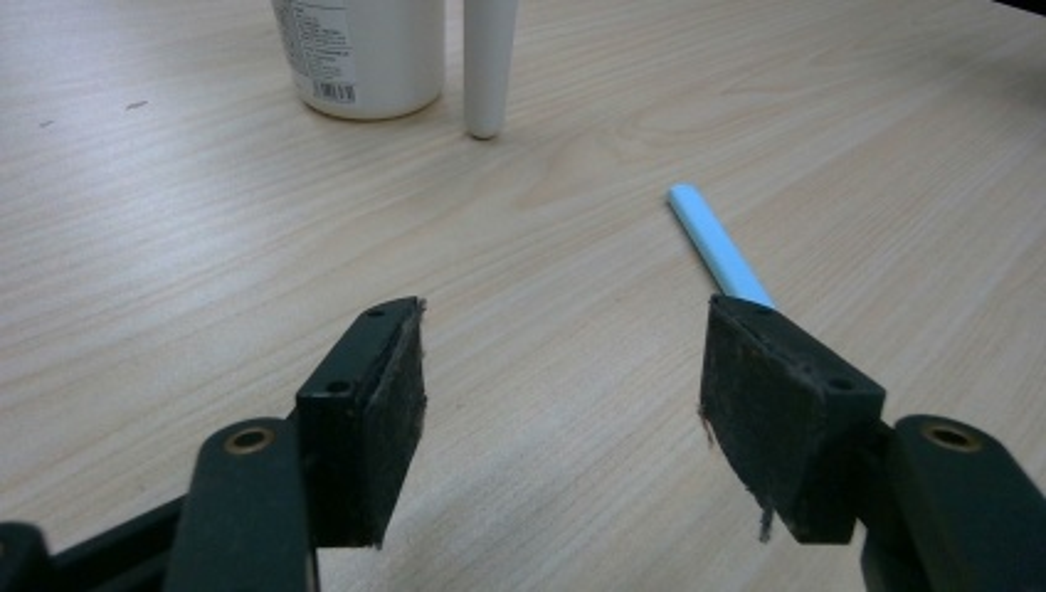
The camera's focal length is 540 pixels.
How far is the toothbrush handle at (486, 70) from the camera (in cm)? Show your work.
Physical span: about 1.7 cm
Edges: (465, 70), (509, 70)
Span in pixels = 509 - 465 = 44 px
Depth = focal length * physical span / span in pixels = 540 * 1.7 / 44 = 20.9 cm
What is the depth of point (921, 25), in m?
0.416
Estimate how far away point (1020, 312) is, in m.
0.191
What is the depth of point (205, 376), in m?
0.139
